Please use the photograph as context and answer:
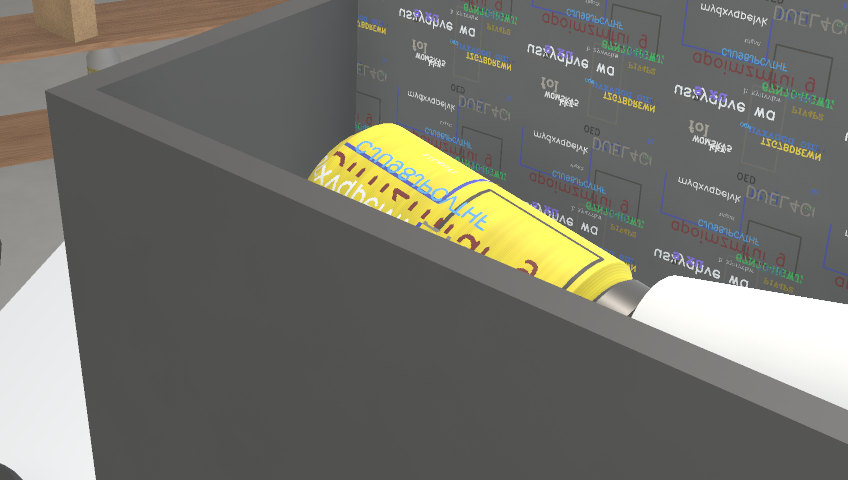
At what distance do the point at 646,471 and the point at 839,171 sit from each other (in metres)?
0.146

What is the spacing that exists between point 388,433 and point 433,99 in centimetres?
17.5

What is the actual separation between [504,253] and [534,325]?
81mm

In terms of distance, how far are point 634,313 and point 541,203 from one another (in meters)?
0.114

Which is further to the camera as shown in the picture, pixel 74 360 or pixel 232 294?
pixel 74 360

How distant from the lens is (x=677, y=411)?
1.188 ft

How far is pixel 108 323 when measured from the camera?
0.535m

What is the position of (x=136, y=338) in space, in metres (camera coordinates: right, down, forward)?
(-0.109, 0.037, 0.525)

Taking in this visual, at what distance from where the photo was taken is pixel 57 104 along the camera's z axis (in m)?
0.499

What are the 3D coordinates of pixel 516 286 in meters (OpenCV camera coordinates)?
(0.026, 0.013, 0.390)

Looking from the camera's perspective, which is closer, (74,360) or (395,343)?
(395,343)

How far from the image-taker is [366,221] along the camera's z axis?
0.421m

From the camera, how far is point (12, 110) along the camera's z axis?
8.274 feet

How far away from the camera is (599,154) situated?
527 millimetres

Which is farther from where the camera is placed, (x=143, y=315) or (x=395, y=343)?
(x=143, y=315)

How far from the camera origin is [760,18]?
18.38 inches

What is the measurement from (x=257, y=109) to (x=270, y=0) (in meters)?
1.955

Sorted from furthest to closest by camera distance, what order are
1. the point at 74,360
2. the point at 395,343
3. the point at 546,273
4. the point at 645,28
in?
the point at 74,360 → the point at 645,28 → the point at 546,273 → the point at 395,343

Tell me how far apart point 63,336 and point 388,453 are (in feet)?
1.171

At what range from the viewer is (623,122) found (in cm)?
51.6

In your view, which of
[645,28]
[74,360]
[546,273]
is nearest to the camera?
[546,273]

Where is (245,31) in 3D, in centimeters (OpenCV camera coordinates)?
(-7.1, -8.3, 55.4)

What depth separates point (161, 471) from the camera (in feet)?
1.810
